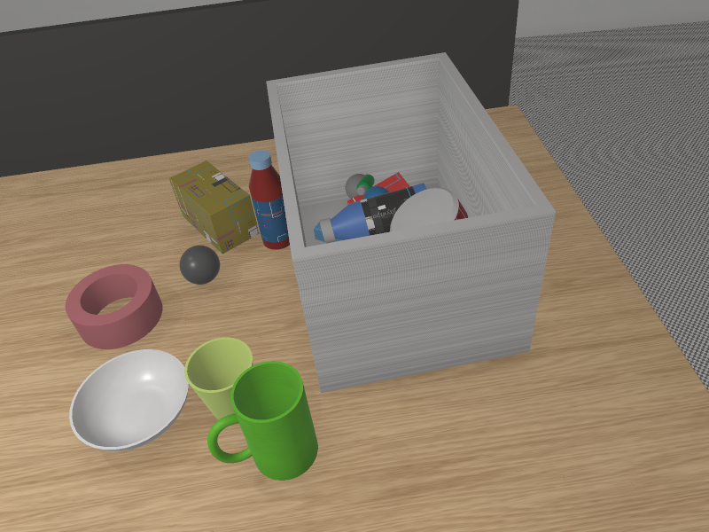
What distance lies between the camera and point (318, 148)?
90.9 cm

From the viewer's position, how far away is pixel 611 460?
0.620 meters

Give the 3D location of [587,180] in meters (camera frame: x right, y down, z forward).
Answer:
(0.976, -0.359, 2.492)

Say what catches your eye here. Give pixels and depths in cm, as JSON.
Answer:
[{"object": "plug", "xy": [365, 184], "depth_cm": 84.8}, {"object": "ball", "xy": [199, 264], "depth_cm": 82.8}, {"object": "cup", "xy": [217, 371], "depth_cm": 70.6}, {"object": "bowl", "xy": [129, 401], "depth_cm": 72.3}]

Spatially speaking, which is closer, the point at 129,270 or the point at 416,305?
the point at 416,305

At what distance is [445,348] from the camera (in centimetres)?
69.5

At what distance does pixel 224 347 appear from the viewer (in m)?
0.690

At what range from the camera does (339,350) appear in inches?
26.17

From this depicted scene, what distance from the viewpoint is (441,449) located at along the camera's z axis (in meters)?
0.646

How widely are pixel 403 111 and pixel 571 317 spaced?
384 millimetres

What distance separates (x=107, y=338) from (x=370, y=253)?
1.340ft

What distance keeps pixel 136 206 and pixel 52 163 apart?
32.2cm

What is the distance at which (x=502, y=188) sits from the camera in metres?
0.677

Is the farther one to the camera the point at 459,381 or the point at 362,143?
the point at 362,143

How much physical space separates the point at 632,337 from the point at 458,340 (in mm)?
225

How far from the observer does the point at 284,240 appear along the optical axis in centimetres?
90.1

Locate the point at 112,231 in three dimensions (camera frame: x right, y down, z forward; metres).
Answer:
(-0.399, -0.056, 0.977)

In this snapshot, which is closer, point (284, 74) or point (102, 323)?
point (102, 323)
